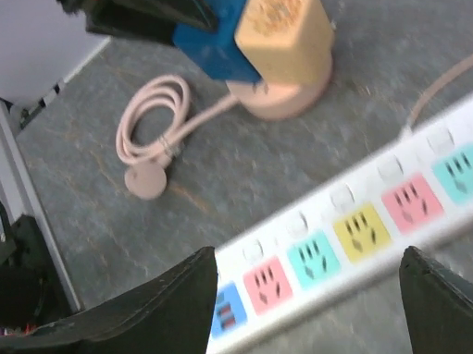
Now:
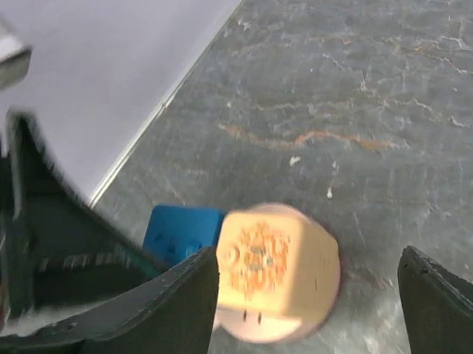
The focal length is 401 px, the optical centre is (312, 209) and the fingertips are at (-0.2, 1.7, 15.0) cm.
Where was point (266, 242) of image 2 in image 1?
[284, 0]
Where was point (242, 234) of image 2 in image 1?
out of view
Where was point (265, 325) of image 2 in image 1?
[271, 93]
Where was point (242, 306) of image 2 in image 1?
[254, 55]
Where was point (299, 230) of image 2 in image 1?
out of view
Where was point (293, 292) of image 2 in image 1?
[301, 36]
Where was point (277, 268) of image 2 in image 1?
[292, 17]
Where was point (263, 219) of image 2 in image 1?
out of view
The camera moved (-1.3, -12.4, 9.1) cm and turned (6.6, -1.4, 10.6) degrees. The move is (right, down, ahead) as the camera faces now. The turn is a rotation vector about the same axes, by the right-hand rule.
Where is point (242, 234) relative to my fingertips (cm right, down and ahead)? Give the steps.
Same point in image 1: out of view, so can't triangulate
Estimated depth ≈ 23.2 cm
Right of the camera = (x − centre x) × depth ÷ focal length = (242 − 312) × 23.2 ÷ 401 = -4.0 cm
Down from the camera = (y − centre y) × depth ÷ focal length = (234 − 209) × 23.2 ÷ 401 = 1.4 cm
From the fingertips = (right, down, depth) − fingertips = (-4.0, 1.4, 23.2) − (-0.2, 1.7, 15.0) = (-3.8, -0.3, 8.2) cm
Is that point where the fingertips would close? no
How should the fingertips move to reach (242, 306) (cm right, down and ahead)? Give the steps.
Same point in image 1: (254, 55)
Lens distortion: small
Without the rotation = (254, 55) rotated by (-6.6, 1.4, -10.6) degrees = (244, 118)
Disparity in y = 118 − 306 = -188 px
Pixels from centre = 118 − 209 = -91 px
Depth = (focal length × move down − pixels from centre × move ahead) ÷ disparity = (401 × (-12.4) − (-91) × 9.1) ÷ (-188) = (-4972.4 − (-828.1)) ÷ (-188) = -4144.3 ÷ (-188) = 22.0 cm
Right of the camera = (x − centre x) × depth ÷ focal length = (242 − 312) × 22.0 ÷ 401 = -3.8 cm
Down from the camera = (y − centre y) × depth ÷ focal length = (306 − 209) × 22.0 ÷ 401 = 5.3 cm
From the fingertips = (right, down, depth) − fingertips = (-3.8, 5.3, 22.0) − (-0.2, 1.7, 15.0) = (-3.6, 3.6, 7.0) cm
Is that point where the fingertips would close? no
